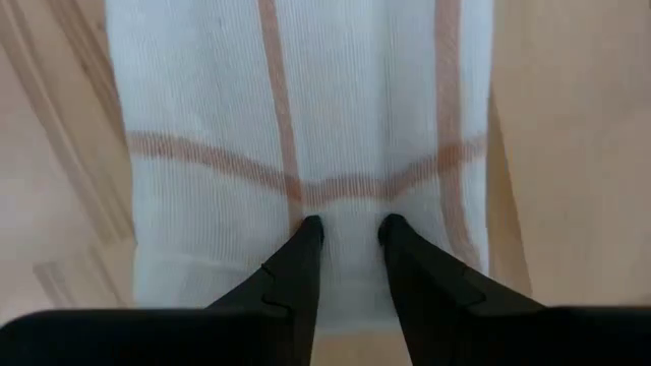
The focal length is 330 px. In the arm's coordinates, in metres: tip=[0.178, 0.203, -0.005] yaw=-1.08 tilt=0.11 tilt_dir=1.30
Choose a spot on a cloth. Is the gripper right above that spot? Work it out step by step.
Cloth: at (306, 102)
Where the gripper would land: (355, 237)
Gap right in the image ≈ -0.016 m
Gap up in the image ≈ 0.044 m
Image right, in the arm's axes = (cos(yaw), sin(yaw)) = (cos(-1.08), sin(-1.08)) = (0.471, -0.882)
Image up, in the arm's axes = (-sin(yaw), cos(yaw)) = (0.882, 0.471)
Move = gap right × image right + gap up × image up = -0.016 × (0.471, -0.882) + 0.044 × (0.882, 0.471) = (0.031, 0.035) m
New position = tip + move = (0.178, 0.203) + (0.031, 0.035) = (0.209, 0.238) m
Distance to move = √(0.031² + 0.035²) = 0.047 m
Lined up (within 0.02 m)? 0.047 ≥ 0.02, so no
